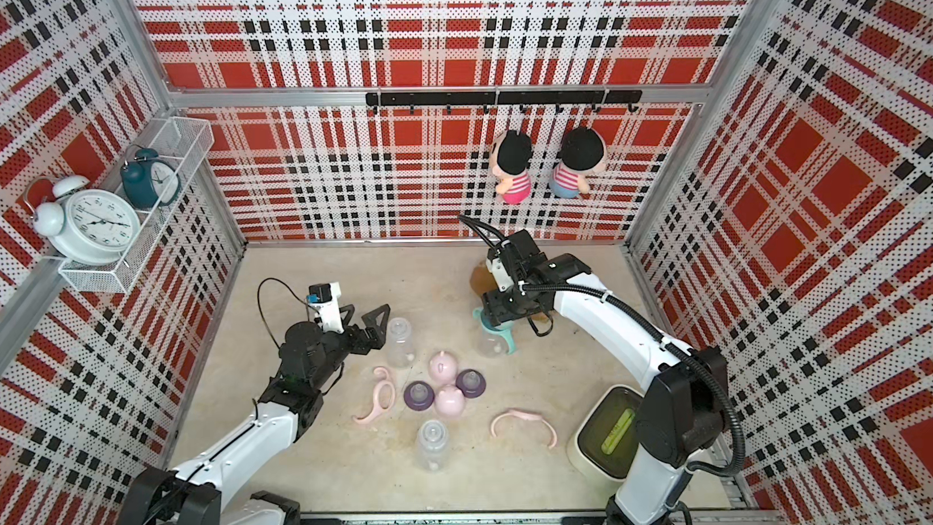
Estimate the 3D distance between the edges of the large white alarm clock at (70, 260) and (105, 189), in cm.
12.2
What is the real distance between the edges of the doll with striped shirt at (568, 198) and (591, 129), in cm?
16.1
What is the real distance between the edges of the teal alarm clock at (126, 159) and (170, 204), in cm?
9.5
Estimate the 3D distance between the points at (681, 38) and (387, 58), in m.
0.601
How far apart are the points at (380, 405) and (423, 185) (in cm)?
59.8
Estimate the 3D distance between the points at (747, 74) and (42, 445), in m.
1.424
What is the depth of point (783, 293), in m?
0.765
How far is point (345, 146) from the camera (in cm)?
103.8
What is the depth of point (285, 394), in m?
0.644
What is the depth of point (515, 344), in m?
0.906
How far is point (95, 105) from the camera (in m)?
0.735
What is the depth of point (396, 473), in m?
0.829
